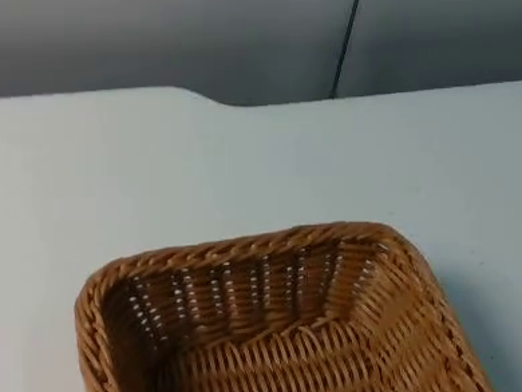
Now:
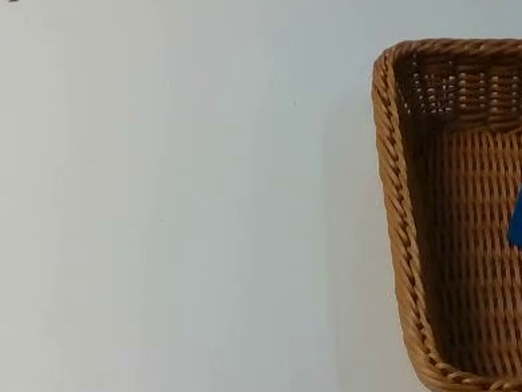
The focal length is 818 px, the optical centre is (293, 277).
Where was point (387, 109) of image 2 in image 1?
[102, 388]
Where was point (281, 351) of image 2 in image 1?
out of view
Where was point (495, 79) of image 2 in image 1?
[231, 284]
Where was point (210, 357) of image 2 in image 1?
out of view
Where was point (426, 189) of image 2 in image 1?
out of view
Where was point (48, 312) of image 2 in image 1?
out of view
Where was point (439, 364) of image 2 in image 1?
out of view
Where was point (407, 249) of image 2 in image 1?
out of view
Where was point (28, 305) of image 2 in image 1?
out of view
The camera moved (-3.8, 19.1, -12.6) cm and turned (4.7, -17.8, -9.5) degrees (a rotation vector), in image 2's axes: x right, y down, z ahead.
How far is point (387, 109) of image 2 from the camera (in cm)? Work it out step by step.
Match in image 1: (102, 388)
Lens distortion: small
With the camera's turn undone = (102, 388) rotated by (-4.7, 17.8, 9.5) degrees = (337, 442)
Disparity in y = 442 − 109 = 333 px
Pixels from centre = 442 − 277 = 165 px
Depth = (focal length × move down − pixels from centre × move ahead) ÷ disparity = (818 × 19.1 − 165 × (-12.6)) ÷ 333 = (15623.8 − (-2079)) ÷ 333 = 17702.8 ÷ 333 = 53.2 cm
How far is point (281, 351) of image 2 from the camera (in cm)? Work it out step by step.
Match in image 1: out of view, so can't triangulate
Depth by eye ≈ 48.6 cm
